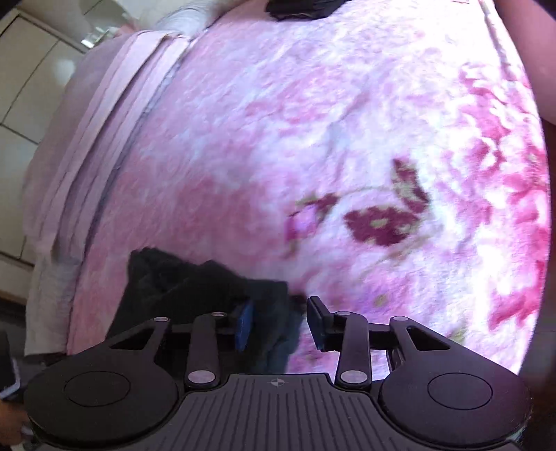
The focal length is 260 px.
Comparing pixel (164, 326) and pixel (208, 202), the more distant object is pixel (208, 202).
In this image, the depth of pixel (310, 122) is roughly 24.5 cm.
Comparing pixel (137, 99) and pixel (191, 253), the more distant object is pixel (137, 99).
Pixel (341, 230) is at a depth of 19.5 cm.
The estimated depth of pixel (492, 219) from the camera is 12.8 cm.
